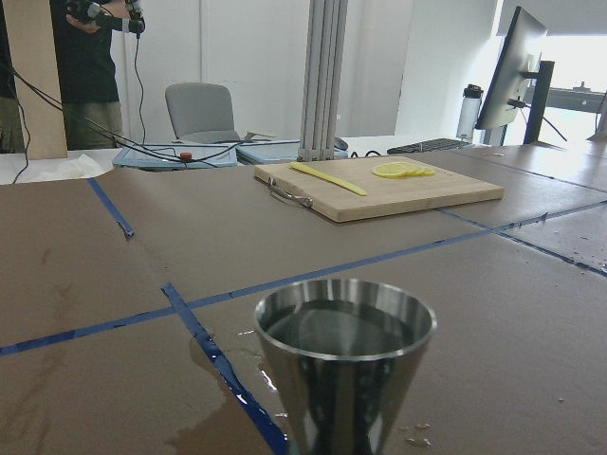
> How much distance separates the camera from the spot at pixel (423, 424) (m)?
0.251
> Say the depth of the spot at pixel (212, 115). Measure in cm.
236.2
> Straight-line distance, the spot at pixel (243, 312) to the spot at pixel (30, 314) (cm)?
15.5
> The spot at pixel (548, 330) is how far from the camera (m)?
0.353
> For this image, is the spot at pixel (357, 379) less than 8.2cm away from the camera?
No.
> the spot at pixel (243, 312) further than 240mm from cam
Yes.
